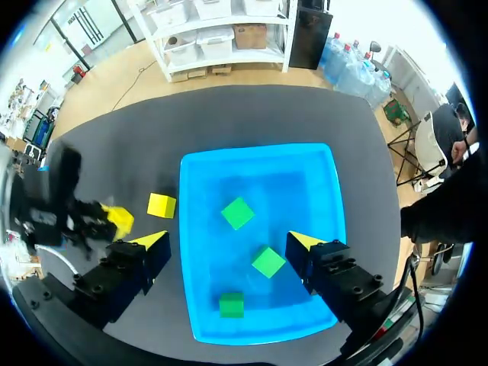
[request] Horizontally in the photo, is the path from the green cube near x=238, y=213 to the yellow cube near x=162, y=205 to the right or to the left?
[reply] Left
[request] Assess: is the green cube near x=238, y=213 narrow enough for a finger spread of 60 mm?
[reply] Yep
